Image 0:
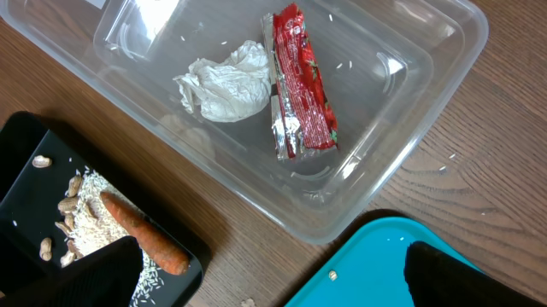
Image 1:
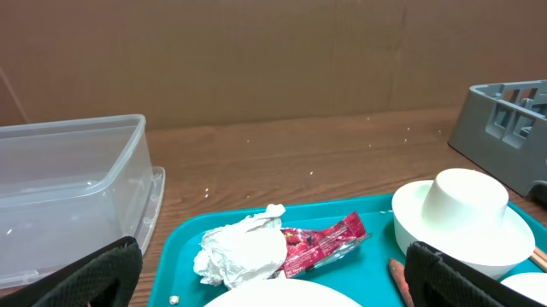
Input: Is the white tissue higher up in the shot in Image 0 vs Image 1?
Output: yes
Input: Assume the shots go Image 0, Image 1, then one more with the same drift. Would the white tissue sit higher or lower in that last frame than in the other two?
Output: lower
